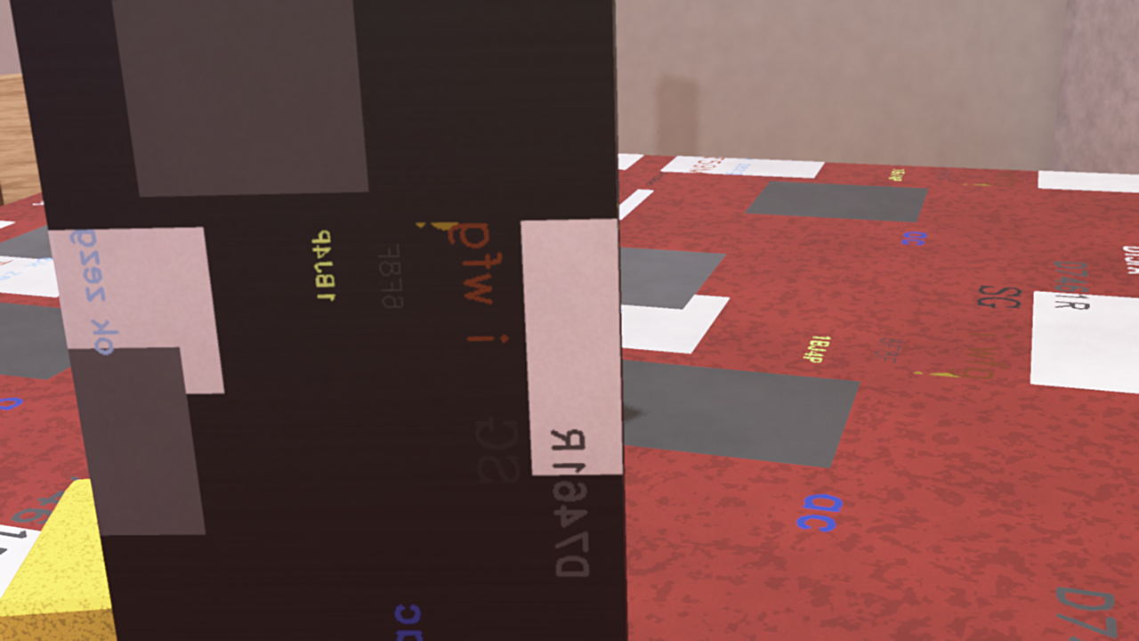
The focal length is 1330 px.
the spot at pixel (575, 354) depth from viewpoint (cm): 20
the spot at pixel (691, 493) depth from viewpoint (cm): 40
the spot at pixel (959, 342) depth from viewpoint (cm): 51
